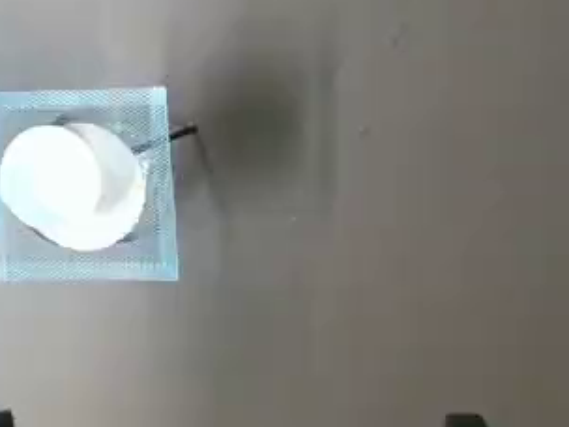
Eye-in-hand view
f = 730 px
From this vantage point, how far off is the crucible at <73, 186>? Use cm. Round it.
45 centimetres.
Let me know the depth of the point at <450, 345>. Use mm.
609 millimetres.
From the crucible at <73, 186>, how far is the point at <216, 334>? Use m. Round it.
0.22 metres.
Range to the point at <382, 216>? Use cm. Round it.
59 centimetres.
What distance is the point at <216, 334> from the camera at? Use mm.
620 millimetres.
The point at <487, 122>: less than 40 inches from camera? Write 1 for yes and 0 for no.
1
